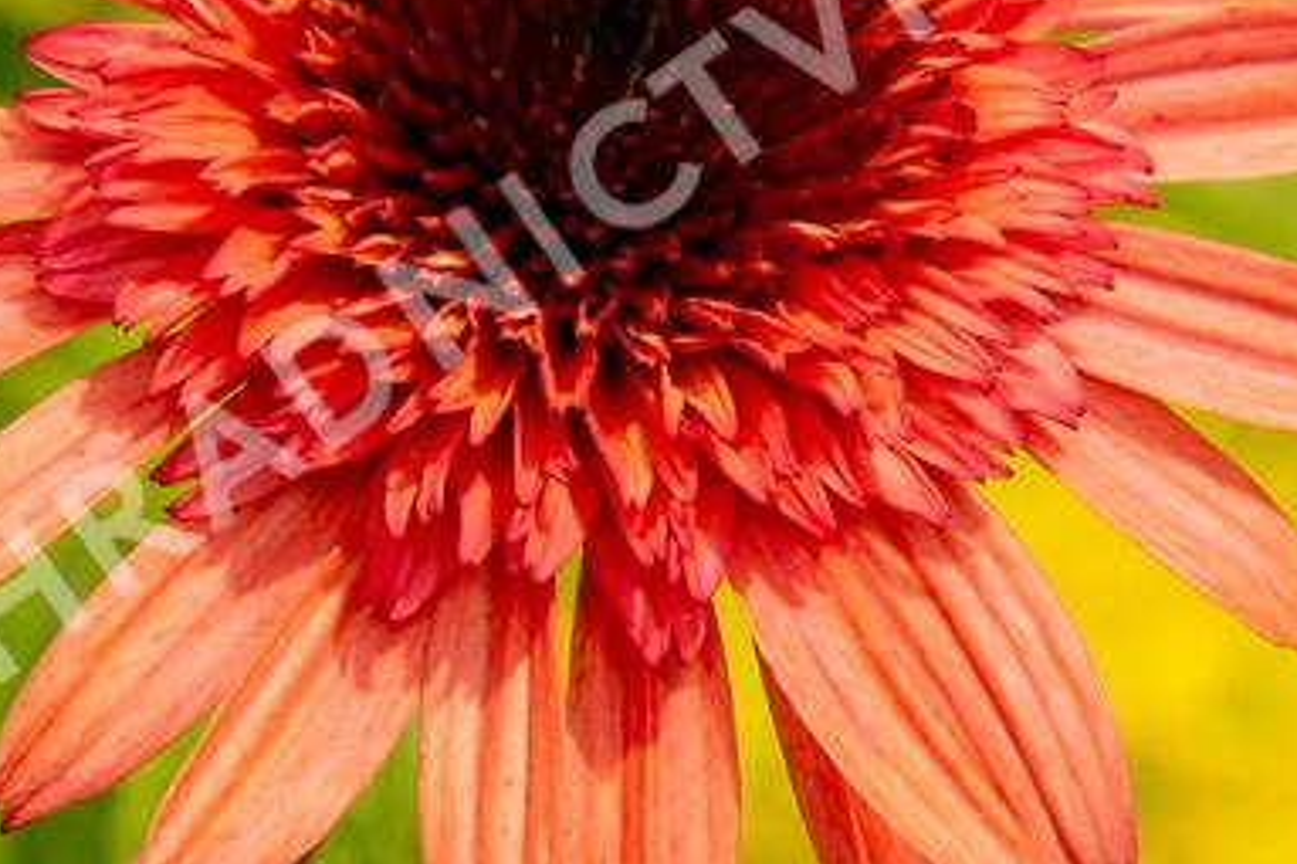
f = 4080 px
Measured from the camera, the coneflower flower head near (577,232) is 8 inches away.
